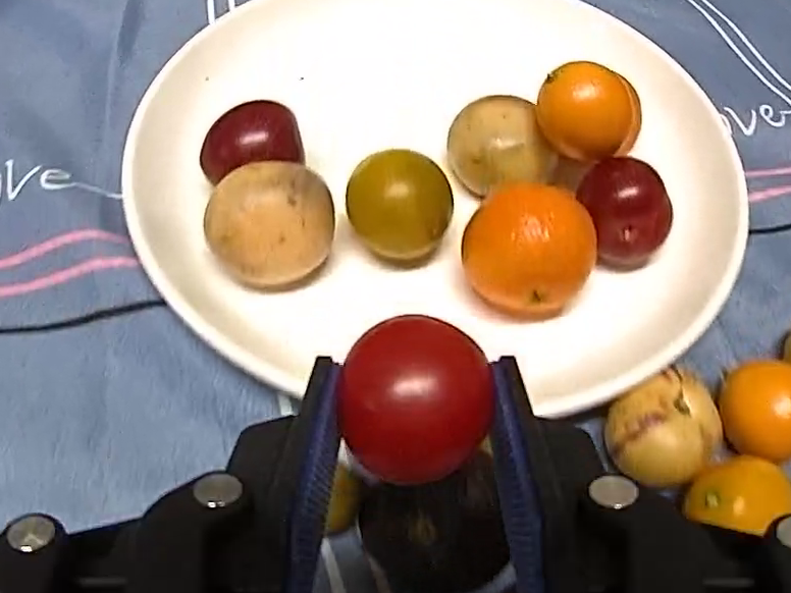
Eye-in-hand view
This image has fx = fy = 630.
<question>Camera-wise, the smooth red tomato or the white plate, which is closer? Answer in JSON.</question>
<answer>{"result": "smooth red tomato"}</answer>
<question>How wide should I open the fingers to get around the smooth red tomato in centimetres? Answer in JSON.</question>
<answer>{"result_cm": 2.7}</answer>
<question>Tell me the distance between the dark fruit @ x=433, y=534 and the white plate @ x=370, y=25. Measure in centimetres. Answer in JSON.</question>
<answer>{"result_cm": 25.3}</answer>
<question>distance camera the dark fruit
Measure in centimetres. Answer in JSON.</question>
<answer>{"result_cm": 15.0}</answer>
